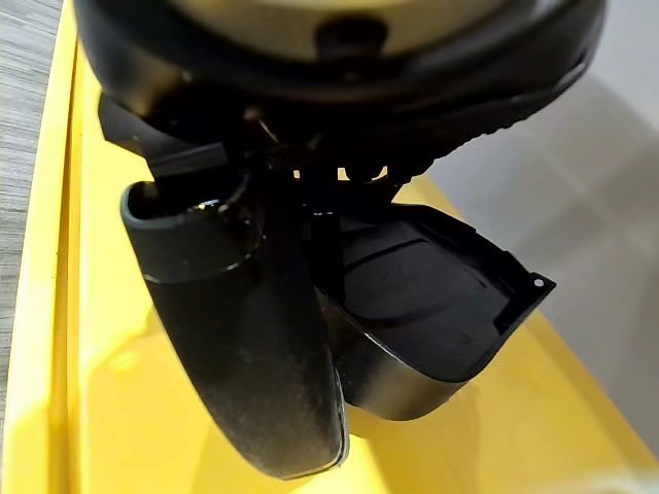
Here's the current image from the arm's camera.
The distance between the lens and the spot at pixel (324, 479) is 13 cm.
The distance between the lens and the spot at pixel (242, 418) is 8 cm.
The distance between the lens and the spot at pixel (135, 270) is 15 cm.
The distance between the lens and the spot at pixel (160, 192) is 6 cm.
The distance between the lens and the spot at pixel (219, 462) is 12 cm.
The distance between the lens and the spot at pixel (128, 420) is 11 cm.
